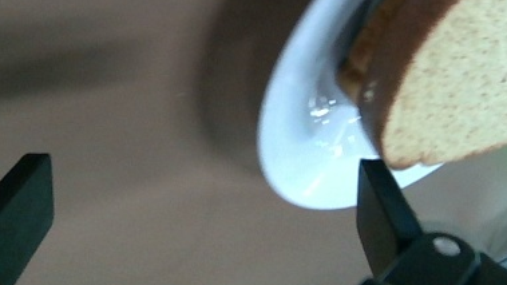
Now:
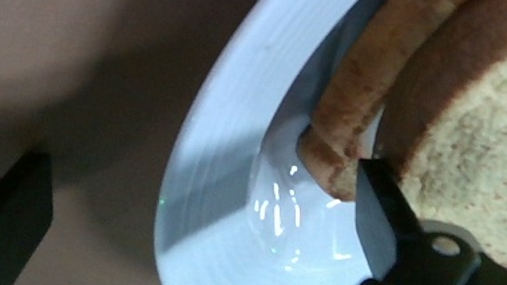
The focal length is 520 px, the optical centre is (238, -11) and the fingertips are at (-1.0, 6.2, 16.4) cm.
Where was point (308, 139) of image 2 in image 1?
[344, 67]
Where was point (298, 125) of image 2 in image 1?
[339, 59]
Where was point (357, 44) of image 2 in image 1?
out of view
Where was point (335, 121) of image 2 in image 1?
[366, 51]
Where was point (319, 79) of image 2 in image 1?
[355, 24]
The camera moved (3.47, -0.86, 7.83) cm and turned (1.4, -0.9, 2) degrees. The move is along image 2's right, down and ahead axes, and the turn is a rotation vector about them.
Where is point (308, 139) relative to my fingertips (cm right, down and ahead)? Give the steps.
Match in image 1: (344, 67)
Lens distortion: small
With the camera's turn undone = (344, 67) rotated by (-1.4, 0.9, -2) degrees = (356, 76)
Shift in y = 76 − 139 = -63 px
Pixels from centre = 76 − (-11) = 87 px
Depth = (focal length × move down − pixels from centre × move ahead) ÷ shift = (520 × (-0.86) − 87 × 7.83) ÷ (-63) = (-447.2 − 681.21) ÷ (-63) = -1128.41 ÷ (-63) = 17.9 cm
Right of the camera = (x − centre x) × depth ÷ focal length = (308 − 238) × 17.9 ÷ 520 = 2.4 cm
Down from the camera = (y − centre y) × depth ÷ focal length = (139 − (-11)) × 17.9 ÷ 520 = 5.2 cm
Offset = (right, down, depth) − fingertips = (2.4, 5.2, 17.9) − (-1.0, 6.2, 16.4) = (3.4, -1.0, 1.5) cm
If I closed now, would that point be between the fingertips? no
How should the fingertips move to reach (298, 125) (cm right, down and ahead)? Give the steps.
Match in image 1: (339, 59)
Lens distortion: small
With the camera's turn undone = (339, 59) rotated by (-1.4, 0.9, -2) degrees = (350, 68)
Shift in y = 68 − 125 = -57 px
Pixels from centre = 68 − (-11) = 79 px
Depth = (focal length × move down − pixels from centre × move ahead) ÷ shift = (520 × (-0.86) − 79 × 7.83) ÷ (-57) = (-447.2 − 618.57) ÷ (-57) = -1065.77 ÷ (-57) = 18.7 cm
Right of the camera = (x − centre x) × depth ÷ focal length = (298 − 238) × 18.7 ÷ 520 = 2.2 cm
Down from the camera = (y − centre y) × depth ÷ focal length = (125 − (-11)) × 18.7 ÷ 520 = 4.9 cm
Offset = (right, down, depth) − fingertips = (2.2, 4.9, 18.7) − (-1.0, 6.2, 16.4) = (3.2, -1.3, 2.3) cm
If I closed now, would that point be between the fingertips? no
